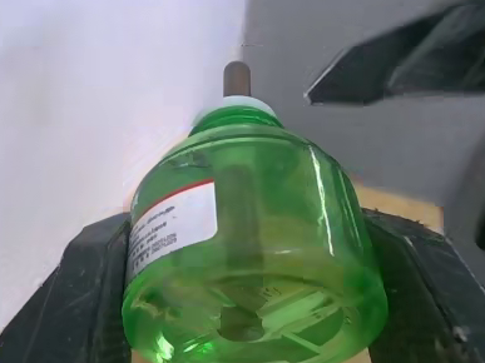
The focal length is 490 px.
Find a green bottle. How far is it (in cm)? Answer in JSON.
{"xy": [255, 281], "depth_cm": 6.9}
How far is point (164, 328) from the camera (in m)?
0.080
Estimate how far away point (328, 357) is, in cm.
8.5
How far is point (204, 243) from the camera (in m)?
0.070
